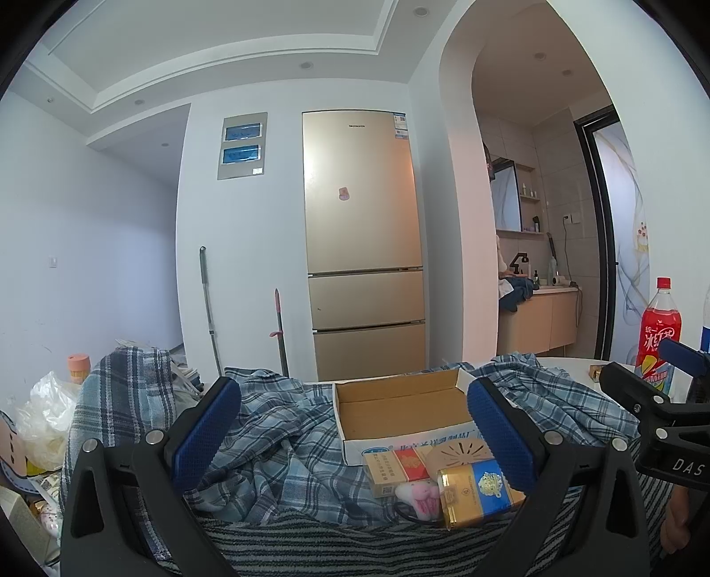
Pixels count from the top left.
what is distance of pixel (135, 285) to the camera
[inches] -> 96.4 inches.
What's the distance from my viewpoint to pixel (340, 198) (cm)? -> 115.6 centimeters.
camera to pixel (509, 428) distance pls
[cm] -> 7.1 centimeters.
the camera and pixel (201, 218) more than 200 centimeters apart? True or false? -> False.
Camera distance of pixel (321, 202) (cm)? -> 114.8 centimeters.
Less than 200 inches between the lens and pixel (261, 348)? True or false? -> True.
